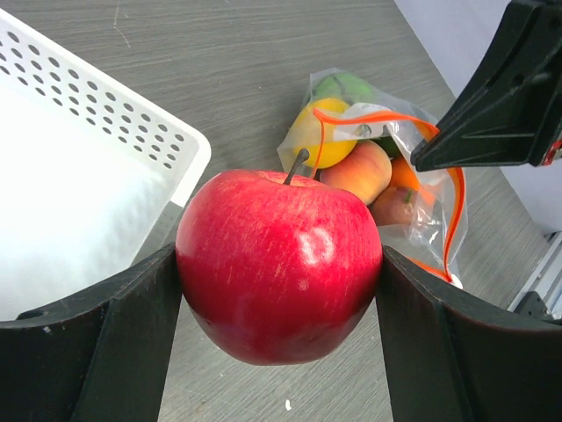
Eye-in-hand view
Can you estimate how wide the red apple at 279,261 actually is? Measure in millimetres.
The width of the red apple at 279,261 is 71 millimetres.
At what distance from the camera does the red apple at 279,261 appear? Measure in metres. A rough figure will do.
The red apple at 279,261 has a depth from the camera of 0.10 metres.
